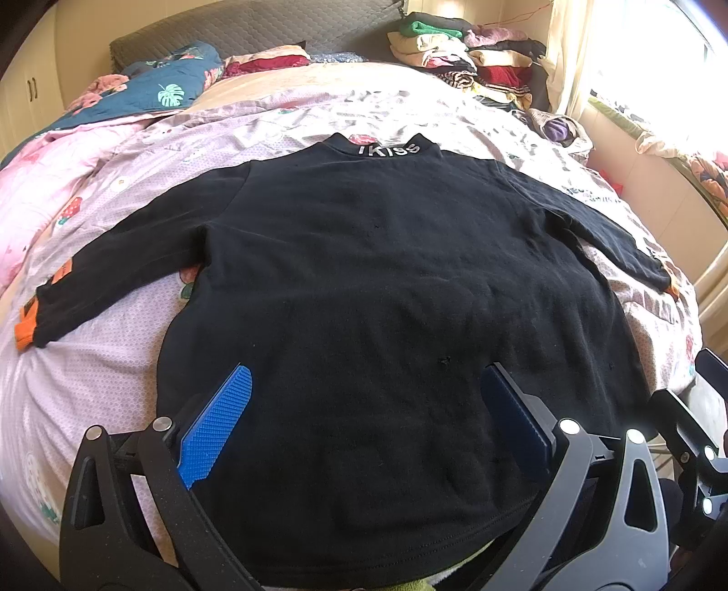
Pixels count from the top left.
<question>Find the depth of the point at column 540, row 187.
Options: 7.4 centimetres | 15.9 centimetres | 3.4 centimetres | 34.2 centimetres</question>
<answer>34.2 centimetres</answer>
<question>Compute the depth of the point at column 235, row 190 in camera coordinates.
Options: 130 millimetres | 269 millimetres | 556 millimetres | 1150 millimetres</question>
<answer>269 millimetres</answer>
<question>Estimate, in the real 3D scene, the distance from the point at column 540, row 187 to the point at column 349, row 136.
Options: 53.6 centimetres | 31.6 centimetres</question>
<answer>31.6 centimetres</answer>
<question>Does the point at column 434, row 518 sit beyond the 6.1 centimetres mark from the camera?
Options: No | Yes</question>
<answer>Yes</answer>
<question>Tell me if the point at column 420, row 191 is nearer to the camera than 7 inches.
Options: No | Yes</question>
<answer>No</answer>
